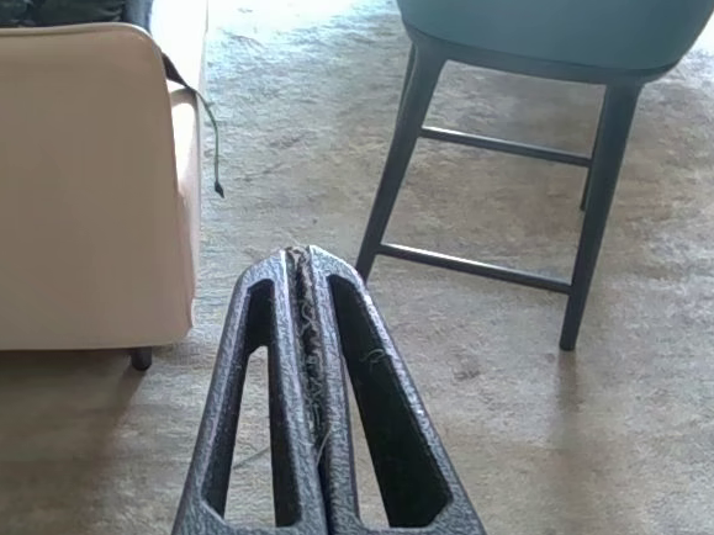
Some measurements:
distance from camera to pixel (682, 434):
1.31 meters
distance from camera to pixel (167, 443):
1.20 meters
distance from camera to pixel (73, 204):
0.93 meters
distance from camera to pixel (608, 287):
1.50 meters
distance from camera to pixel (40, 253):
0.99 meters
distance from camera to pixel (163, 28):
1.21 meters
